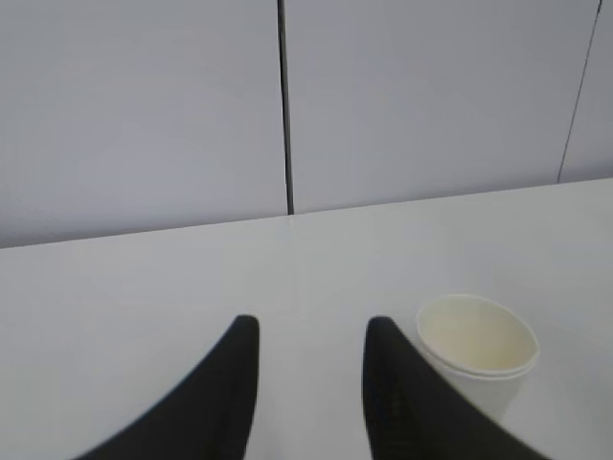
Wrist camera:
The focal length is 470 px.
I want to know how far point (40, 135) is from the camera. Give it in millimetres.
Answer: Approx. 484 mm
ok so point (540, 68) and point (136, 320), which one is further away from the camera in this shot
Answer: Point (540, 68)
Estimate the camera's range to point (12, 320). Give it in millimetres.
Answer: Approx. 411 mm
What's the distance between point (540, 68) and point (12, 320) (millimetres)?
Answer: Approx. 634 mm
Assess if point (452, 274) is at a larger distance from the camera than point (389, 416).
Answer: Yep
How far does point (40, 135) sit from point (53, 219) (millimetres)?
Answer: Approx. 98 mm
I need the actual distance from point (452, 274) to point (389, 416), not the on-screen one. Give it in millimetres.
Answer: Approx. 397 mm
depth of point (53, 219)
Give it in millimetres.
Answer: Approx. 529 mm
